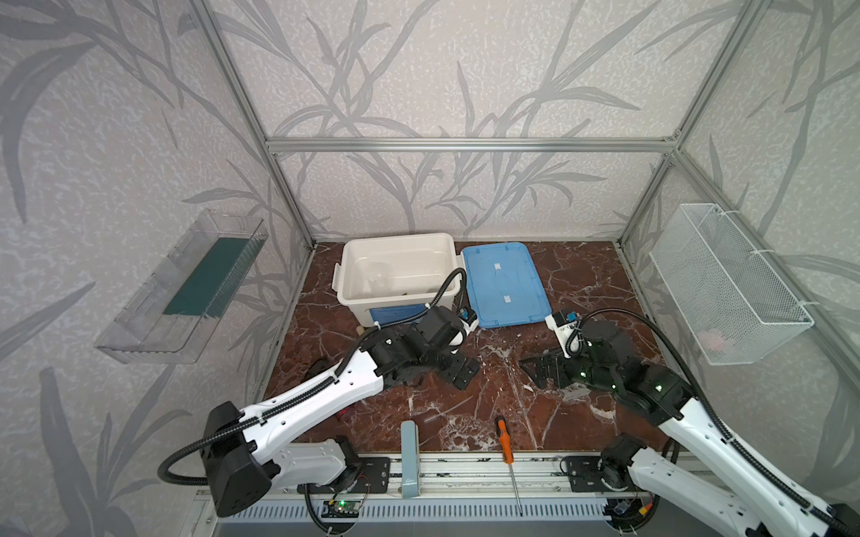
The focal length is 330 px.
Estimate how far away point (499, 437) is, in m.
0.792
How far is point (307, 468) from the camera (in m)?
0.548
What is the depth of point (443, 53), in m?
0.809
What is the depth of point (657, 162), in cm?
103.4
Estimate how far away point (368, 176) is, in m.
1.073
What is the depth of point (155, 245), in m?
0.634
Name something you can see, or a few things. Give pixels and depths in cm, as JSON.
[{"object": "grey teal bar", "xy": [410, 430], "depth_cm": 76.1}, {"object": "green circuit board", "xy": [330, 509], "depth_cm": 72.1}, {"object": "orange handled screwdriver", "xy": [503, 428], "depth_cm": 79.3}, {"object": "white wire mesh basket", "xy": [744, 314], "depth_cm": 62.4}, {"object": "aluminium frame profile", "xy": [277, 145], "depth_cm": 95.7}]
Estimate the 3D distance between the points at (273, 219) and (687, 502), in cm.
120.9
